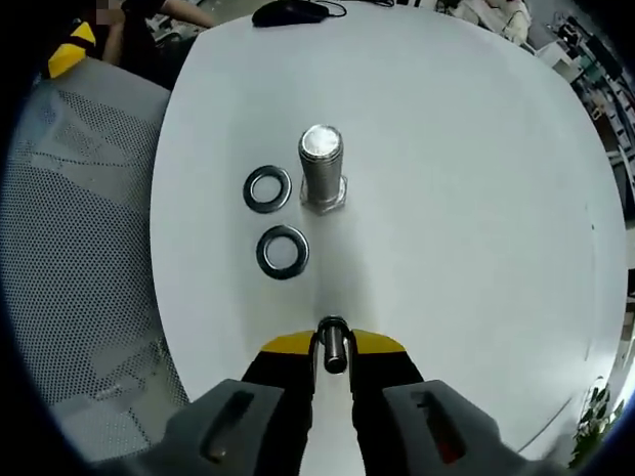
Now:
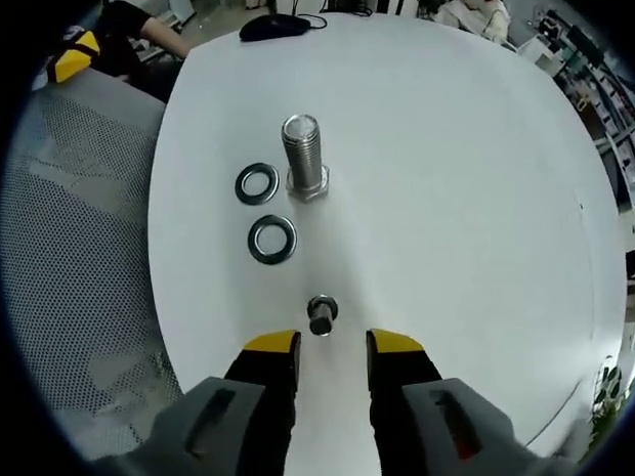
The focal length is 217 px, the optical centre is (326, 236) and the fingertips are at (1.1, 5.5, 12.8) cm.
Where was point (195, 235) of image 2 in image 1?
[199, 241]
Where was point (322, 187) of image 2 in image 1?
[338, 200]
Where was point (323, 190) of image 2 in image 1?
[339, 203]
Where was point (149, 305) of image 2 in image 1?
[149, 295]
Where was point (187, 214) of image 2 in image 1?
[192, 217]
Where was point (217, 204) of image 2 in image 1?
[224, 209]
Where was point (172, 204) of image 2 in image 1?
[175, 204]
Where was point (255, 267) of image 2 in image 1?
[264, 280]
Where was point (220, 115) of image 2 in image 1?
[229, 108]
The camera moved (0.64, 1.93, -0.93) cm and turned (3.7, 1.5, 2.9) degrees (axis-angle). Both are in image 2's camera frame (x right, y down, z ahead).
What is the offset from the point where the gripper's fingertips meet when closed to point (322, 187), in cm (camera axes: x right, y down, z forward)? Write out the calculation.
Same point in image 1: (338, 200)
Lens distortion: small
With the camera's turn undone = (338, 200) rotated by (-3.7, -1.5, -2.9) degrees = (331, 214)
Shift in y = 214 - 187 = 27 px
Pixels from centre = 214 - 236 = -22 px
Depth = (focal length × move down - pixels from centre × move ahead) / shift = (217 × 1.93 - (-22) × (-0.93)) / 27 = (418.81 - 20.46) / 27 = 398.35 / 27 = 14.8 cm
Right of the camera = (x - centre x) × depth / focal length = (322 - 326) × 14.8 / 217 = -0.3 cm
Down from the camera = (y - centre y) × depth / focal length = (187 - 236) × 14.8 / 217 = -3.3 cm
Offset = (right, down, depth) - fingertips = (-0.3, -3.3, 14.8) - (1.1, 5.5, 12.8) = (-1.4, -8.8, 2.0) cm
Between the fingers? no
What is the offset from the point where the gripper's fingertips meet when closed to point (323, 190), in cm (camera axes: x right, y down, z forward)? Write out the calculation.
Same point in image 1: (339, 203)
Lens distortion: small
With the camera's turn undone = (339, 203) rotated by (-3.7, -1.5, -2.9) degrees = (332, 217)
Shift in y = 217 - 190 = 27 px
Pixels from centre = 217 - 236 = -19 px
Depth = (focal length × move down - pixels from centre × move ahead) / shift = (217 × 1.93 - (-19) × (-0.93)) / 27 = (418.81 - 17.67) / 27 = 401.14 / 27 = 14.9 cm
Right of the camera = (x - centre x) × depth / focal length = (323 - 326) × 14.9 / 217 = -0.2 cm
Down from the camera = (y - centre y) × depth / focal length = (190 - 236) × 14.9 / 217 = -3.2 cm
Offset = (right, down, depth) - fingertips = (-0.2, -3.2, 14.9) - (1.1, 5.5, 12.8) = (-1.3, -8.7, 2.1) cm
Between the fingers? no
